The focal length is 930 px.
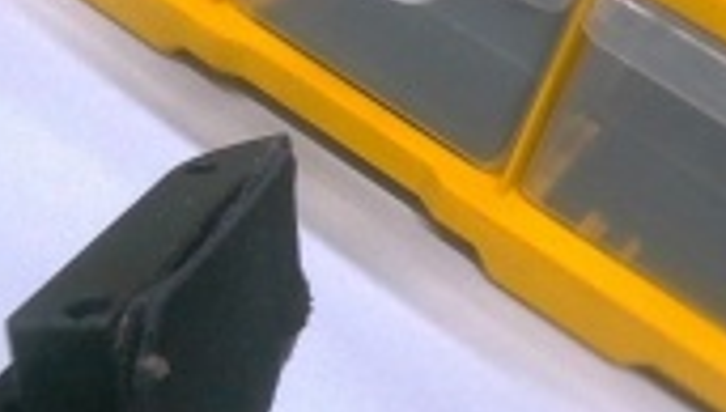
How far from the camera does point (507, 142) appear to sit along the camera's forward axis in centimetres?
28.1

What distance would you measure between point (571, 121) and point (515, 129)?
0.02 metres

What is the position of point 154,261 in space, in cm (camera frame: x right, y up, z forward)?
(-1.6, -0.4, 7.7)

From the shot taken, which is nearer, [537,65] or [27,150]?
[537,65]

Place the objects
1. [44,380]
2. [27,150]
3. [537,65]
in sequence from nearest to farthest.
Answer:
1. [44,380]
2. [537,65]
3. [27,150]

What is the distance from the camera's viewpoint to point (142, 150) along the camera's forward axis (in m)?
0.30

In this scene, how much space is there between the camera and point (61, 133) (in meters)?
0.30

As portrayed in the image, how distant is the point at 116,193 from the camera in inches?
11.32

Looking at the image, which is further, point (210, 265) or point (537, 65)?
point (537, 65)

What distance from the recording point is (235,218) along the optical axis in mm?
86

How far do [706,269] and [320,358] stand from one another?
112 millimetres

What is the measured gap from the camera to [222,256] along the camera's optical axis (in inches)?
3.28

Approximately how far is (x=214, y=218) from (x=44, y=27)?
0.905ft

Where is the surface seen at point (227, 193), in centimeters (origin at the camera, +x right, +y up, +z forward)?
(-1.2, 0.1, 8.8)

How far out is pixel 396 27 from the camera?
289 mm

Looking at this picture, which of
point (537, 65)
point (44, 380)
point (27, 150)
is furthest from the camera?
point (27, 150)

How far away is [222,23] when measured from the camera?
1.055ft

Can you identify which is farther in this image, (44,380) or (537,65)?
(537,65)

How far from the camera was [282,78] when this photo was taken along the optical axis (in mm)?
314

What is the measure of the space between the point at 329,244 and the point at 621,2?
0.382 feet

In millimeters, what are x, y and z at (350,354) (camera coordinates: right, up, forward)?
(-2, -40, 261)

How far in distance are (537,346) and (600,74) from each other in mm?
85
